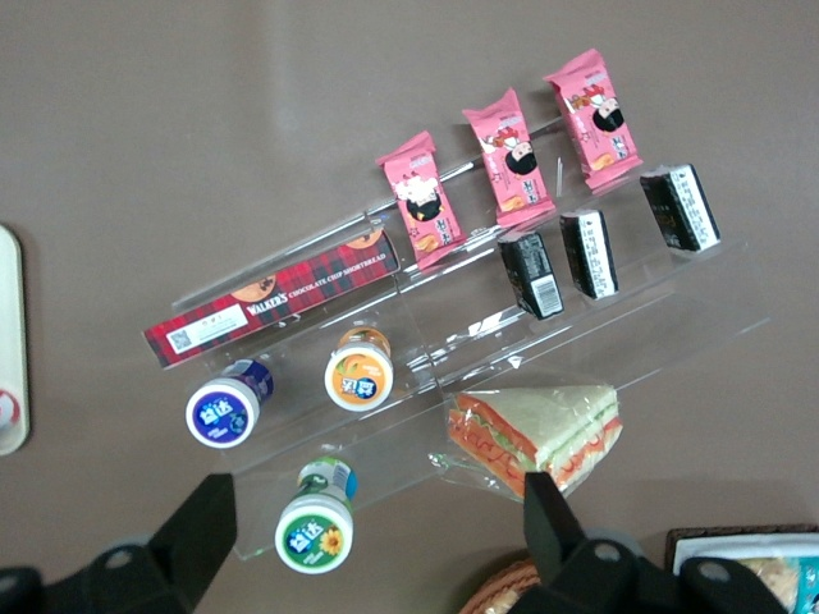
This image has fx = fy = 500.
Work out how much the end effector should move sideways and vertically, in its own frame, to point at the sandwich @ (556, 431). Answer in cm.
10.6 centimetres right; 5.6 centimetres down
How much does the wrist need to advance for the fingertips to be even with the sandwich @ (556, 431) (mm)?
approximately 180 millimetres
